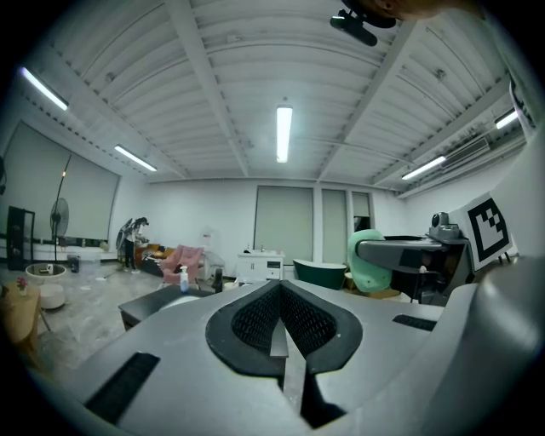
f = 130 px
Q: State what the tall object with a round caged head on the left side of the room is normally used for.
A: It is a standing fan, normally used to move air and cool a room.
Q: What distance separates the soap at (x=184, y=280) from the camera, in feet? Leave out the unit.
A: 2.2
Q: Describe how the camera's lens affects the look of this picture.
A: The wide fisheye lens bends straight lines and leaves the corners dark.
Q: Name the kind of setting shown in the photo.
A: A large indoor room with white walls
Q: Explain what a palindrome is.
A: A palindrome is a word or phrase that reads the same forwards and backwards, such as "level".
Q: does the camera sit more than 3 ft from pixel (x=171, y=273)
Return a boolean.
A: true
